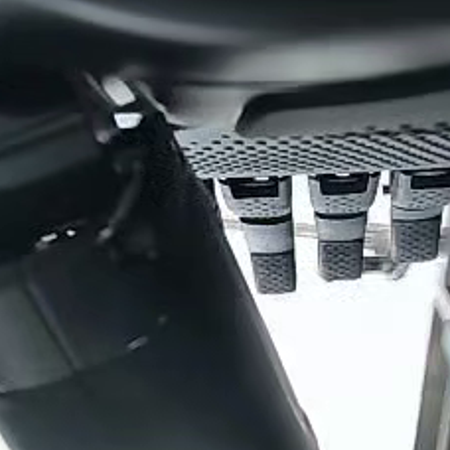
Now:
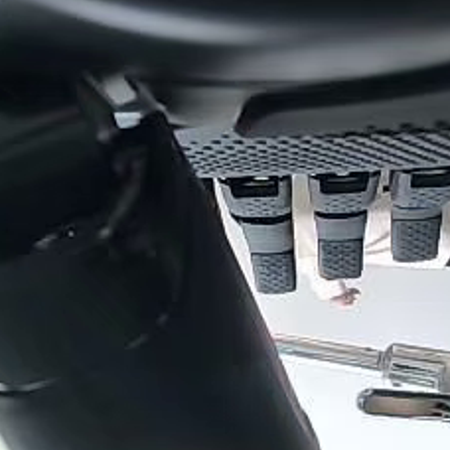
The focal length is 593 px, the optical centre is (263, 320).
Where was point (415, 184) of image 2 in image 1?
on the gripper
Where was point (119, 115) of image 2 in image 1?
on the gripper
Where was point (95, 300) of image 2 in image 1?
on the gripper
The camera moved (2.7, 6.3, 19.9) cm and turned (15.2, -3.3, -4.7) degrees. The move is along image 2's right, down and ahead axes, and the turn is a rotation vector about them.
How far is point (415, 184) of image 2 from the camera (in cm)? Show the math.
Same point in image 1: it moves with the camera, so can't triangulate
Estimated depth ≈ 15.4 cm
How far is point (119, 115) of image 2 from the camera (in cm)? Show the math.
Same point in image 1: it moves with the camera, so can't triangulate
Estimated depth ≈ 5.7 cm
